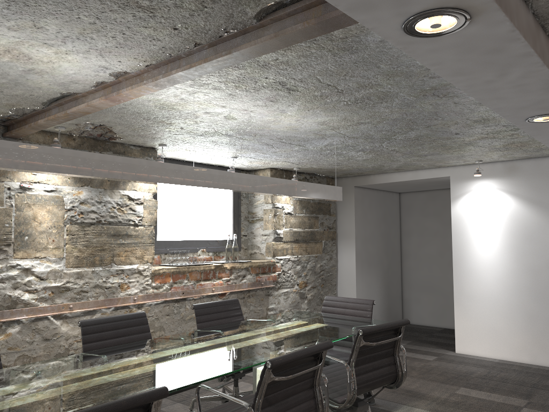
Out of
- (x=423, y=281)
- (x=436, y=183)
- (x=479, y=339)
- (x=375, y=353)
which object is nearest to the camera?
(x=375, y=353)

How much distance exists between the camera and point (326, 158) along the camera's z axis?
494 cm

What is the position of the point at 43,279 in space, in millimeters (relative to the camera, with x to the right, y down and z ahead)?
(-1702, 543, 3505)

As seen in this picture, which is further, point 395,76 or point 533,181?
point 533,181

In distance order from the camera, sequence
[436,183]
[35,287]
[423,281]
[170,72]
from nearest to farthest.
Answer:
[170,72] < [35,287] < [436,183] < [423,281]

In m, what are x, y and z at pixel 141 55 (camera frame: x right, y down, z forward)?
(-0.59, -0.67, 2.11)

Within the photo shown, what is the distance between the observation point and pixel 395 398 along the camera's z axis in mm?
3936

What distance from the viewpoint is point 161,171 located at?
250cm

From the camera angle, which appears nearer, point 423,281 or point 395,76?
point 395,76

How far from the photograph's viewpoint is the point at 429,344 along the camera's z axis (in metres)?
5.86

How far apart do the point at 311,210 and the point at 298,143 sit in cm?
208

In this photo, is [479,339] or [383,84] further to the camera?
[479,339]

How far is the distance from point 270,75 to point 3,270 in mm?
2347

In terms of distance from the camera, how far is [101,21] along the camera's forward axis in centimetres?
178

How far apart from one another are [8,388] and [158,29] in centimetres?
162

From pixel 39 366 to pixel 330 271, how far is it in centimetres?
443

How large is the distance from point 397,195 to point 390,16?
20.2 feet

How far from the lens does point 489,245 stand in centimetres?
526

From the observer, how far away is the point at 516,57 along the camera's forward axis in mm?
1797

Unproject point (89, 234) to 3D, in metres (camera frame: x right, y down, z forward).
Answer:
(-1.48, 0.22, 3.80)

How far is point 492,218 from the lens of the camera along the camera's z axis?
5.24 meters

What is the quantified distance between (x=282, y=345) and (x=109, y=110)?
1.81 meters

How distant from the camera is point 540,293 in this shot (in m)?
4.91
